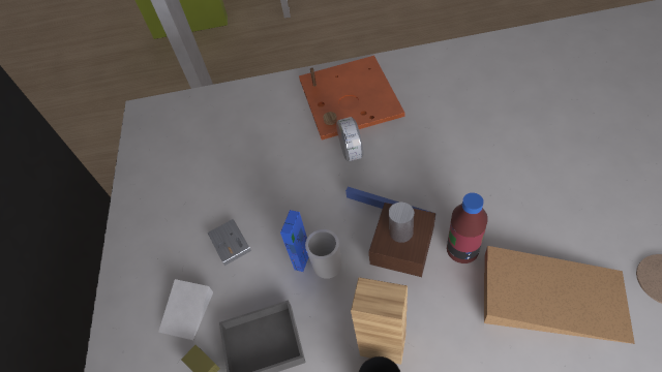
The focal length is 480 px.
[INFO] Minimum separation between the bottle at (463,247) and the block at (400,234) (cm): 2.9 cm
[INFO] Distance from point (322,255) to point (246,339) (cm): 18.9 cm
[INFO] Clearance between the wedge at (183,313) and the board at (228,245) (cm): 5.3 cm
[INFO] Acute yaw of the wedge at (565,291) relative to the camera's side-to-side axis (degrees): 11°
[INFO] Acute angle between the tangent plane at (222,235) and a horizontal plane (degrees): 0°
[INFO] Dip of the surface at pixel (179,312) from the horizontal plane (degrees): 16°
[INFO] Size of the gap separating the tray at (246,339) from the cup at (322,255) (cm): 6.9 cm
